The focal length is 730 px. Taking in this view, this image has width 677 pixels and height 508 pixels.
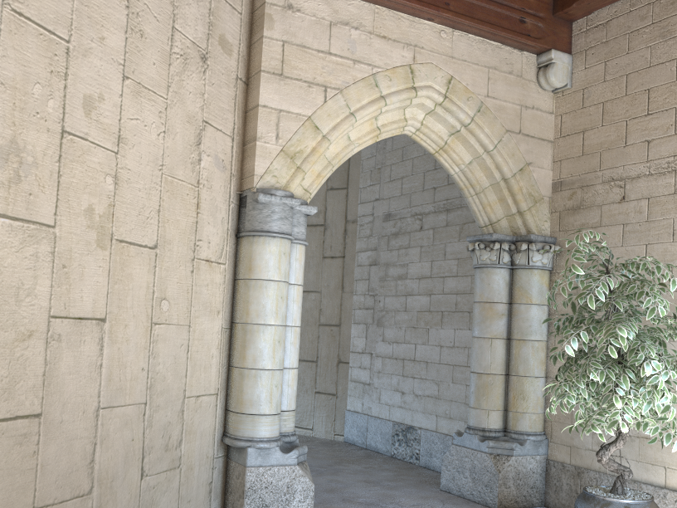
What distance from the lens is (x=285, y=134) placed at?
13.1 ft

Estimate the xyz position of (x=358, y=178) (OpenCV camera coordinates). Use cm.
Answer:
(20, -73, 717)

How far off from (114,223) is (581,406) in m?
2.27

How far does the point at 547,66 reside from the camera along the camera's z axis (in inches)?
190

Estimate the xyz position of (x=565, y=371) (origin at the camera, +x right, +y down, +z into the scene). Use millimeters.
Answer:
(1113, 576, 3595)

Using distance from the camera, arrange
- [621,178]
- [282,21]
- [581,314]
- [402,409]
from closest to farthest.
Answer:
[581,314] → [282,21] → [621,178] → [402,409]

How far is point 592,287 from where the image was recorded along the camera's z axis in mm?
3722

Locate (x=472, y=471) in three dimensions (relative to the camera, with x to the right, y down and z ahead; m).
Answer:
(0.86, 1.41, 4.70)

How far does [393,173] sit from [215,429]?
3.48 metres

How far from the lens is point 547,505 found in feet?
15.2

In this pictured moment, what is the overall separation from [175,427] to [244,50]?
203 centimetres

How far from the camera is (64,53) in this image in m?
2.68

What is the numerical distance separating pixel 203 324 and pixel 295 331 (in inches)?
23.4

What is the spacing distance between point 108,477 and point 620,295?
2.47 metres

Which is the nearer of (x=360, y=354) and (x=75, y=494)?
(x=75, y=494)

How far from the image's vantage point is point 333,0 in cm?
418

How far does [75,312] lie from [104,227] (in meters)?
0.37

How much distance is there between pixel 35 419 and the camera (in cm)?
255

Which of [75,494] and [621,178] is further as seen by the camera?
[621,178]

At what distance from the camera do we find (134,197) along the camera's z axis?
122 inches

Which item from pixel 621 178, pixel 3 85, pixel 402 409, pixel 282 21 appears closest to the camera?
pixel 3 85

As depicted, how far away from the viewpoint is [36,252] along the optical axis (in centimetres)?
256

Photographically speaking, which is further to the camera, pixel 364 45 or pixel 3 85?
pixel 364 45
